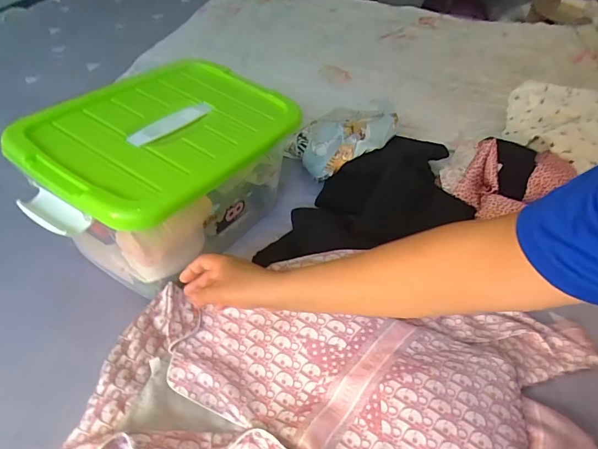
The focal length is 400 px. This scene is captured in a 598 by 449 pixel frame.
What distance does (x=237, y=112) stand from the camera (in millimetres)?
588

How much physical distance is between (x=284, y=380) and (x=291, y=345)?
0.040 m

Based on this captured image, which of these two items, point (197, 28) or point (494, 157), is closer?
point (494, 157)

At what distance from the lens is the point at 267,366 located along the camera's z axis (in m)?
0.482

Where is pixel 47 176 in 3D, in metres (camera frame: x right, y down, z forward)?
(-0.269, -0.052, 0.446)

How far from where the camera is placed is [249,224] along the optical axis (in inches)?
26.12

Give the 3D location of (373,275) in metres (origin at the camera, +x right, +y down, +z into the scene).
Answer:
(0.074, 0.050, 0.390)

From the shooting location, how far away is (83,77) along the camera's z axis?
99.8 centimetres

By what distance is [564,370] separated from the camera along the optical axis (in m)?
0.497

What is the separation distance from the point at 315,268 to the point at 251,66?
87.1cm

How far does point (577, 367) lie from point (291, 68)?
2.934 ft

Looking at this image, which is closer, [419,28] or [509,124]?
[509,124]

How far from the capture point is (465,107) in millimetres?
1012

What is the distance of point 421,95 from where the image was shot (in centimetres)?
102.2

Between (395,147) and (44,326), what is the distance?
616mm

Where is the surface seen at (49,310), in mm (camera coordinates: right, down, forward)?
(-324, 112, 540)

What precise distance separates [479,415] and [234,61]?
1.064 meters

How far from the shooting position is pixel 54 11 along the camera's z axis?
4.123 ft

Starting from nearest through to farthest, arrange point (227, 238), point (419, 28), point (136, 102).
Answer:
point (136, 102), point (227, 238), point (419, 28)

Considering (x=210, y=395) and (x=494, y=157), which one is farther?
(x=494, y=157)

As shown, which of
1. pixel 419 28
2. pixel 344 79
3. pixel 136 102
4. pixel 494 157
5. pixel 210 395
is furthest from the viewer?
pixel 419 28

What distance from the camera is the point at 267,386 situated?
0.469 meters

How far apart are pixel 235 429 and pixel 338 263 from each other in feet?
0.707
